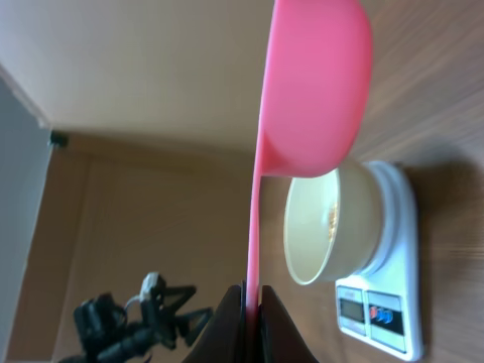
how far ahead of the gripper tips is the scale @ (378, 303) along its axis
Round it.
21 cm

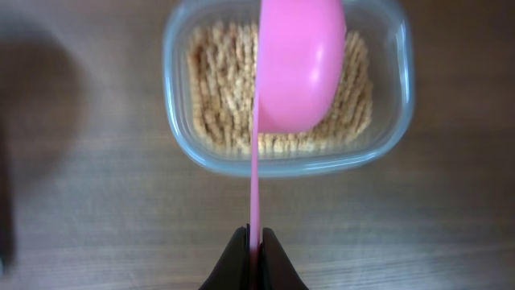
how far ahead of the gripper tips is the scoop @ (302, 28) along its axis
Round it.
5 cm

